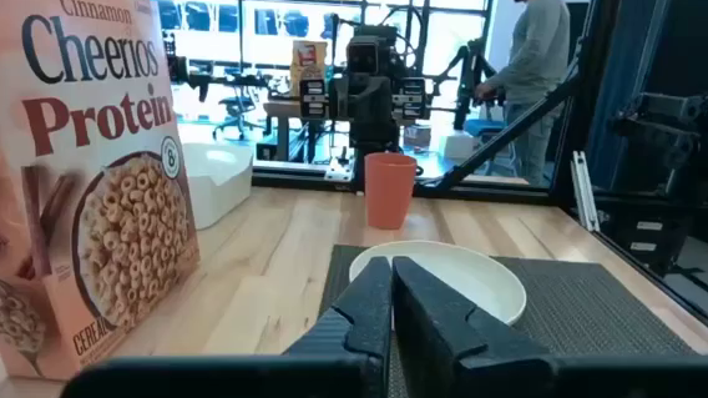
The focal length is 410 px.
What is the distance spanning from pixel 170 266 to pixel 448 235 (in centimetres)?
38.4

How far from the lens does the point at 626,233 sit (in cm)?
76.5

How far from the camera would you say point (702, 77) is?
2.74 metres

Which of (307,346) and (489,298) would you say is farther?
(489,298)

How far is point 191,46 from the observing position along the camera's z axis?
4.52 meters

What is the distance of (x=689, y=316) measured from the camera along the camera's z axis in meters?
0.43

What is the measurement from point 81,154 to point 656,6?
3.76 m

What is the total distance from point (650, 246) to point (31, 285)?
92.9cm

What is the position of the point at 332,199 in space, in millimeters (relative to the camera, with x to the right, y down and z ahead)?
(-39, 0, 725)

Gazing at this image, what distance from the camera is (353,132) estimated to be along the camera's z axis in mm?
707

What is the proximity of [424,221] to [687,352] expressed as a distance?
357 millimetres

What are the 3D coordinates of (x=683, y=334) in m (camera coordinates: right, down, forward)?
(0.330, 0.136, 0.399)

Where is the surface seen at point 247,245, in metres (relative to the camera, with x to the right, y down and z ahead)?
(-0.141, 0.061, 0.532)

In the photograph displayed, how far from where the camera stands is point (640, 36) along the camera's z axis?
10.155 feet

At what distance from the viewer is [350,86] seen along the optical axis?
57.1 centimetres

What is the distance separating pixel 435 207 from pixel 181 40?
4663mm

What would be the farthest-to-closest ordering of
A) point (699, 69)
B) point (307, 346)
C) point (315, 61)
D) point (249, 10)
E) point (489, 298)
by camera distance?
point (249, 10), point (699, 69), point (315, 61), point (489, 298), point (307, 346)

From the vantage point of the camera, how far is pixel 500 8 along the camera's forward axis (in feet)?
15.19

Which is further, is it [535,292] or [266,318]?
[535,292]

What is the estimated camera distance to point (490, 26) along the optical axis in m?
4.73

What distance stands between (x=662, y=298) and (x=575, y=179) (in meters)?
0.29

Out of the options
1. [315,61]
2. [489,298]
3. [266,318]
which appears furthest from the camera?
[315,61]
